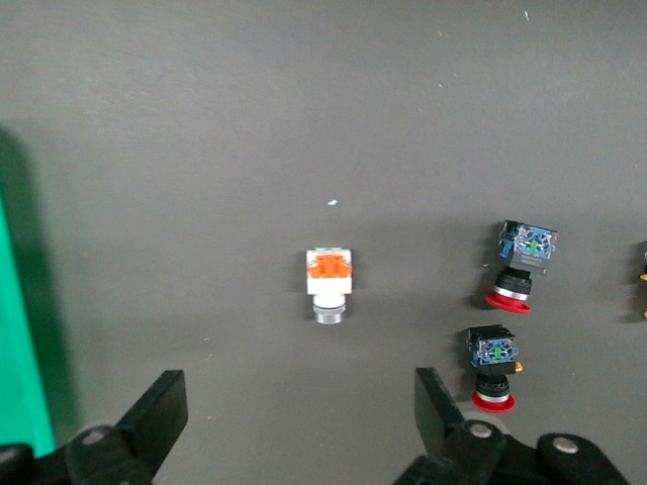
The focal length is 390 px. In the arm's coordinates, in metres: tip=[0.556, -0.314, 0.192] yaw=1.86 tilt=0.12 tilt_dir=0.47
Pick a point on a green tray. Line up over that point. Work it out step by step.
Green tray: pixel (25, 423)
Where the gripper would land: (309, 278)
Offset right in the image ≈ -0.284 m
Offset up in the image ≈ -0.152 m
Image right, in the arm's axes = (cos(yaw), sin(yaw)) = (cos(1.86), sin(1.86)) = (-0.285, 0.958)
Image up, in the arm's axes = (-sin(yaw), cos(yaw)) = (-0.958, -0.285)
Move = offset right · image right + offset up · image up = -0.284 · (-0.285, 0.958) + (-0.152) · (-0.958, -0.285) = (0.227, -0.229) m
New position = tip + move = (0.556, -0.314) + (0.227, -0.229) = (0.783, -0.543) m
Length of the move = √(0.227² + (-0.229)²) = 0.322 m
Lined up already (within 0.02 m)? 0.322 ≥ 0.02, so no
